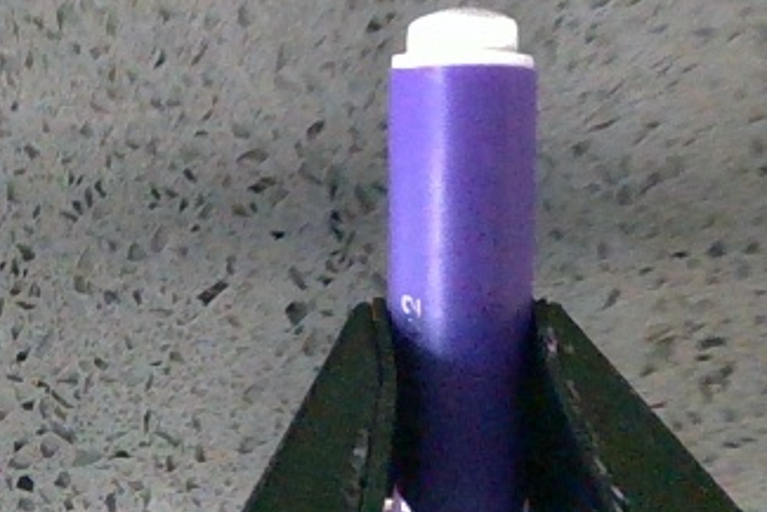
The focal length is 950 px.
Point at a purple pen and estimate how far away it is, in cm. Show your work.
Position in the image: (461, 81)
Edge pixels: (400, 352), (525, 354)
Span in the image = √((525 - 400)² + (354 - 352)²) = 125 px
True span ≈ 1.2 cm
Distance from the camera = focal length · true span / span in the image = 950 · 1.2 / 125 = 9.1 cm
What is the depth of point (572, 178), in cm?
12.2
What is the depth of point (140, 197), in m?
0.121
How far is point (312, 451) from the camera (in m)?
0.075
